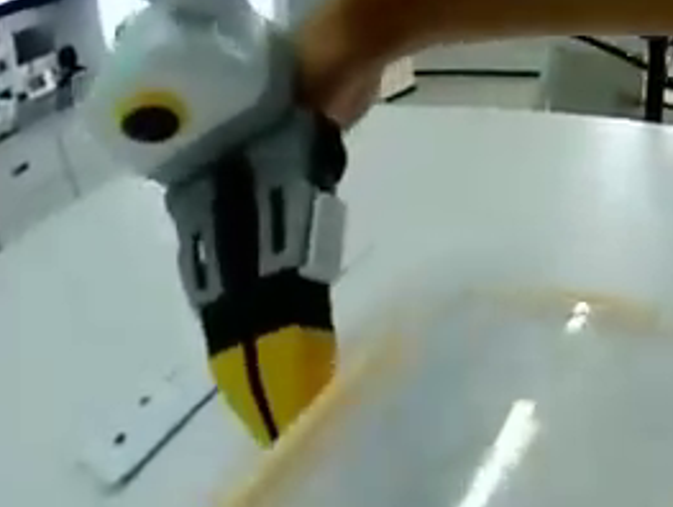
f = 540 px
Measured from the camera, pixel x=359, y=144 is 0.747 metres away.
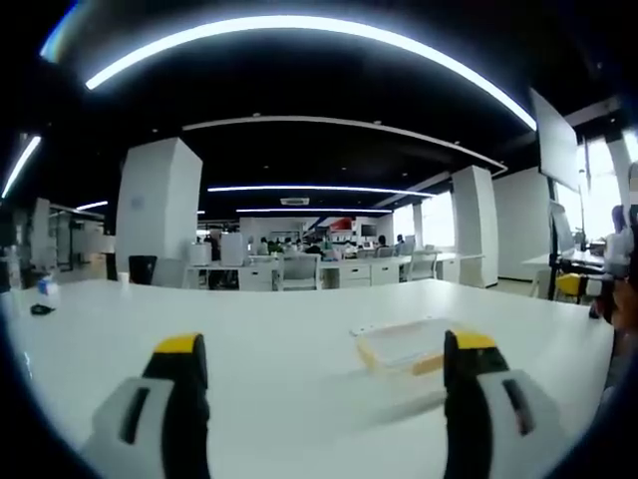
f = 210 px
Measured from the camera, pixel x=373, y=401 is 0.238 metres away.
